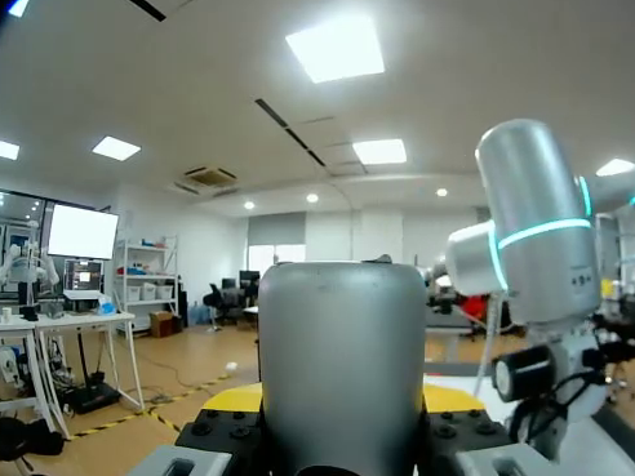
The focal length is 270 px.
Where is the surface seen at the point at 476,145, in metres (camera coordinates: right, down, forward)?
(1.876, -1.190, 2.779)

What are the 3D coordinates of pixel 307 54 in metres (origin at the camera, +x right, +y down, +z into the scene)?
(-0.108, -1.315, 1.639)

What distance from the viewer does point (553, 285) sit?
0.147 meters

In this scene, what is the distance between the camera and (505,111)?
79.44 inches

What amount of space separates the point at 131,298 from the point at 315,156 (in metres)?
3.517

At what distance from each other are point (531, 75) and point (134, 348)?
5178mm

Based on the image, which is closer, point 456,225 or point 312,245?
point 456,225

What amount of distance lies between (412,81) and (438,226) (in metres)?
3.351

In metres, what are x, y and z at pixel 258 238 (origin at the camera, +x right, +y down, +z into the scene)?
(-1.286, -0.014, 5.907)

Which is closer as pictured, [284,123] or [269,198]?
[284,123]

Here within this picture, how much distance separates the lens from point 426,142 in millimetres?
2946

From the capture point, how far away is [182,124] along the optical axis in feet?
8.375

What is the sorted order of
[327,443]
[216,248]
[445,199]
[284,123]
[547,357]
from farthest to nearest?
1. [216,248]
2. [445,199]
3. [284,123]
4. [547,357]
5. [327,443]

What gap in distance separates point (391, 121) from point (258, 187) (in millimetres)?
2730

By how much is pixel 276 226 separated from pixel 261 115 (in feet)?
11.207

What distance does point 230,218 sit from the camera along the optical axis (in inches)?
232.15

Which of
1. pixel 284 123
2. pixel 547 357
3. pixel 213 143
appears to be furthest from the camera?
pixel 213 143

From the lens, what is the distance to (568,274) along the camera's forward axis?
0.457 ft

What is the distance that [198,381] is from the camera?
86.85 inches

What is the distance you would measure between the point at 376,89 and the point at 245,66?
3.677 feet

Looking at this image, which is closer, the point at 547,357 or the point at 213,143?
the point at 547,357

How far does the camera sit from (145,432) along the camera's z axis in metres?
1.161

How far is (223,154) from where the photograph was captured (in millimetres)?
3374
